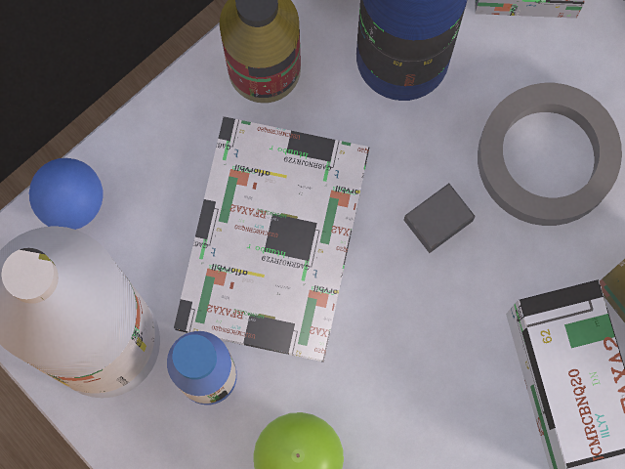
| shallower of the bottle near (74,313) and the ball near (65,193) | the bottle |
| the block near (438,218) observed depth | 116 cm |
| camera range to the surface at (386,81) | 116 cm |
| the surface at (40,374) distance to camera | 115 cm |
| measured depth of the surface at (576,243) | 117 cm |
